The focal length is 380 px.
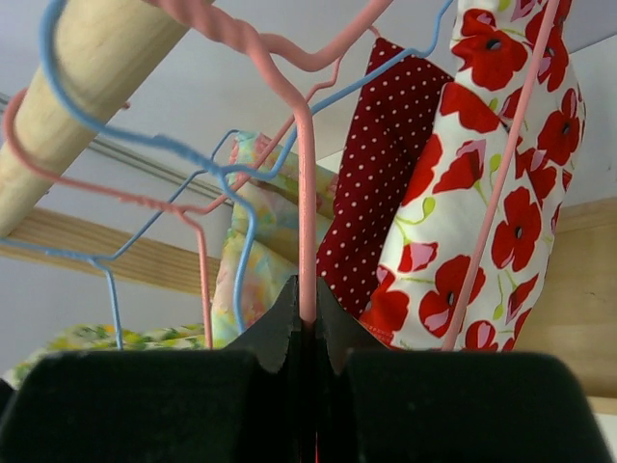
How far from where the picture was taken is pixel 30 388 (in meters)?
0.032

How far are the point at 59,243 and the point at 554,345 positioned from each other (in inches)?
22.30

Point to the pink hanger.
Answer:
[306,193]

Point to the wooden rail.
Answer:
(87, 58)

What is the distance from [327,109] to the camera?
744mm

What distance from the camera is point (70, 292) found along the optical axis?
813 mm

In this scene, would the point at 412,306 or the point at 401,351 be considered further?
the point at 412,306

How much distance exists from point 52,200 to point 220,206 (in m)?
0.433

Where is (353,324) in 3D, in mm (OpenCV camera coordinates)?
(10, 22, 95)

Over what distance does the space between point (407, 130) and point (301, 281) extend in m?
0.224

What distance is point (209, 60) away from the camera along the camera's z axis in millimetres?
639

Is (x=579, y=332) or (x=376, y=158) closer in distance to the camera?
(x=376, y=158)

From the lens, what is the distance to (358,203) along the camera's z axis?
29.0 centimetres

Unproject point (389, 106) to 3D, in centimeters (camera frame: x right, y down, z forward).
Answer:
(6.2, -10.3, 30.1)

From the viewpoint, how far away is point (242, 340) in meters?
0.085

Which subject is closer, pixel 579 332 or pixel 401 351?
pixel 401 351

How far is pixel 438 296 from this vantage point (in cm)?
25.0

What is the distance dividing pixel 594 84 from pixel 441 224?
0.482 meters

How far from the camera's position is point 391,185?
297mm
